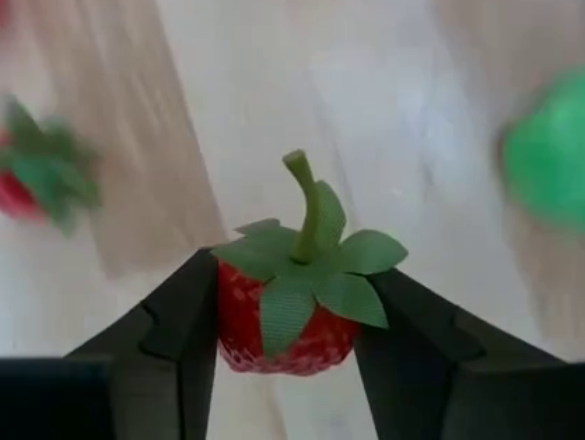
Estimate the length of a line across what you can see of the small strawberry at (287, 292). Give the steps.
Actual size ≈ 3.5 cm
Edges: (225, 357), (341, 236)
Size in the image = √((341 − 225)² + (357 − 236)²) = 168 px
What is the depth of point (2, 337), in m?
0.169
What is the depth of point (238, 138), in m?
0.158
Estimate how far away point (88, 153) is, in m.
0.149
